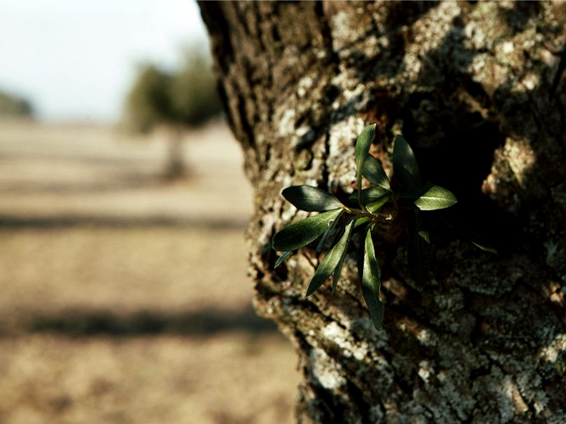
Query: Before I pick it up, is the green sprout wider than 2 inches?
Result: Yes
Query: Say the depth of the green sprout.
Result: 19.0 inches
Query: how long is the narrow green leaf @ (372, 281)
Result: 2.2 inches
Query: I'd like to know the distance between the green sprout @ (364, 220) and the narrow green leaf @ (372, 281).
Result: 1.4 inches
